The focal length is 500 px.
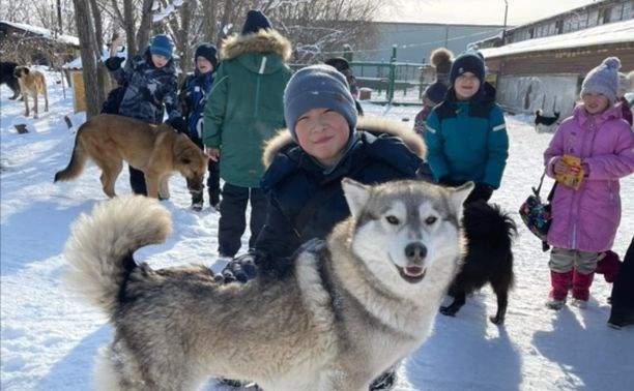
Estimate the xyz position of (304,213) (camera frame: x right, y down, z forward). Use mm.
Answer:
(-60, 84, 2324)

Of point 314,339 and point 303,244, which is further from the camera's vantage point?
point 303,244

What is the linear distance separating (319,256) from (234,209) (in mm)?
2512

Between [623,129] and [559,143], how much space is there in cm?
45

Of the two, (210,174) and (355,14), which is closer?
(210,174)

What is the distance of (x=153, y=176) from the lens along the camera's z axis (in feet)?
19.8

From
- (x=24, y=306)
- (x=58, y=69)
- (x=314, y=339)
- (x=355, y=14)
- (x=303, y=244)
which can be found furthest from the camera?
(x=355, y=14)

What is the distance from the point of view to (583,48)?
14383 mm

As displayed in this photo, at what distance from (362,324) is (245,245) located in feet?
10.8

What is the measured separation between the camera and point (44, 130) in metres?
11.2

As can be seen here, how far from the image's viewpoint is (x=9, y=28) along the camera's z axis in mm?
24031

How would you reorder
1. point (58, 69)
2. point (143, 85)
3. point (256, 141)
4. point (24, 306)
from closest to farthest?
point (24, 306) → point (256, 141) → point (143, 85) → point (58, 69)

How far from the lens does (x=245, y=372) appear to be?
199cm

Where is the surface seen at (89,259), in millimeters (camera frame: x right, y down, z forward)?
(-896, 251, 1966)

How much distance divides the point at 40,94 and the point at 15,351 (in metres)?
13.8

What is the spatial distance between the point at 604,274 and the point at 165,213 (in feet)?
12.1

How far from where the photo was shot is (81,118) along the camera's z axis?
448 inches

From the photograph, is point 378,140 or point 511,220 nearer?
point 378,140

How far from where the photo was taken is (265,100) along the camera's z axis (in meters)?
4.34

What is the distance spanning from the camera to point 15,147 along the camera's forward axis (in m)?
9.38

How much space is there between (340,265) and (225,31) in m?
11.4

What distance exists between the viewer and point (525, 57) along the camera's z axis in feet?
66.5

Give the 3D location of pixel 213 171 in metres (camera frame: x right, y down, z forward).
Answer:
(-1.29, -0.30, 6.23)
